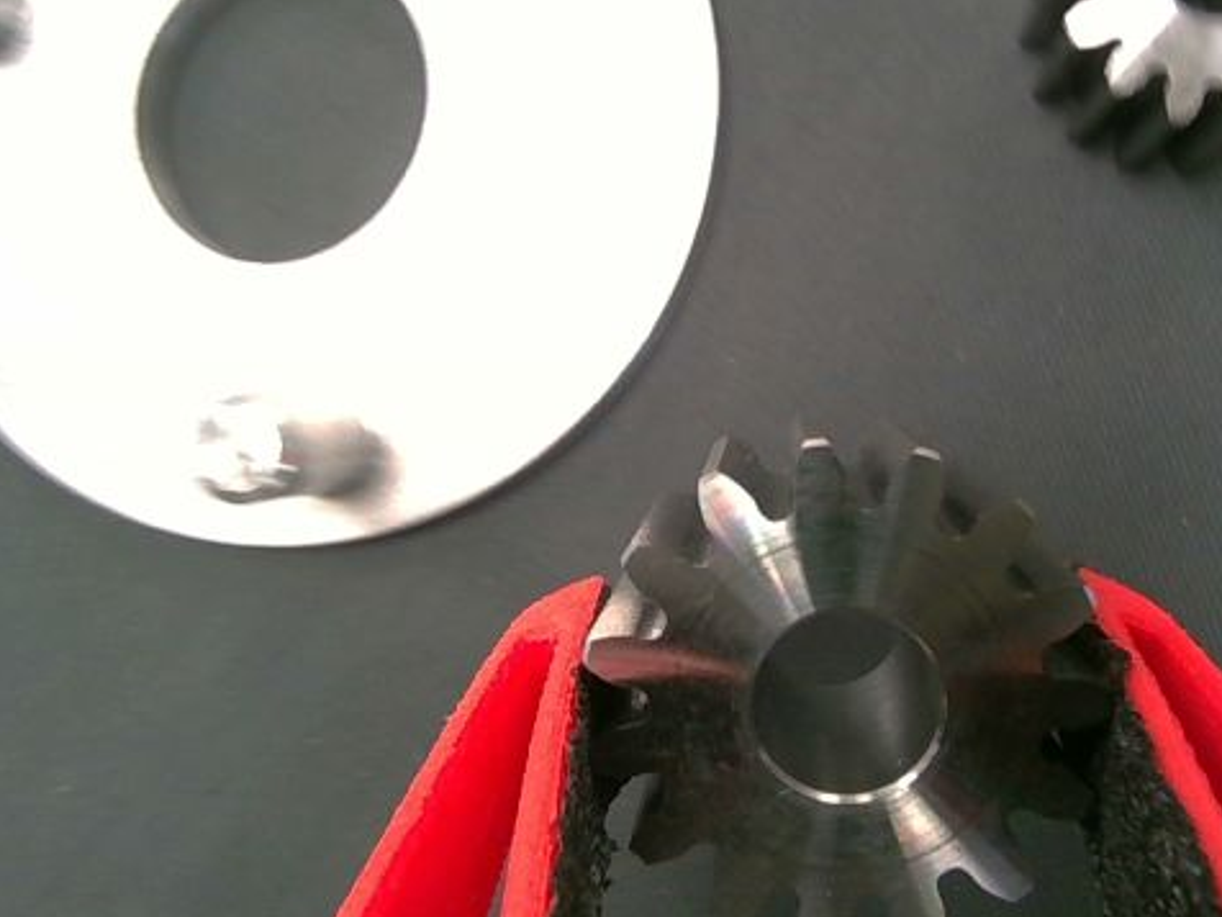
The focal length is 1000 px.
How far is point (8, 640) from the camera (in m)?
0.159
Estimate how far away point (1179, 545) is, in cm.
14.6
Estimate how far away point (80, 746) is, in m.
0.157
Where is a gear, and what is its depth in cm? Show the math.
Position in the image: (856, 684)
Edges: (714, 910), (958, 511)
Apparent size = √((958 − 714)² + (910 − 511)²) = 468 px
Physical size ≈ 3.7 cm
Depth = focal length × physical size ÷ apparent size = 1000 × 3.7 ÷ 468 = 7.9 cm
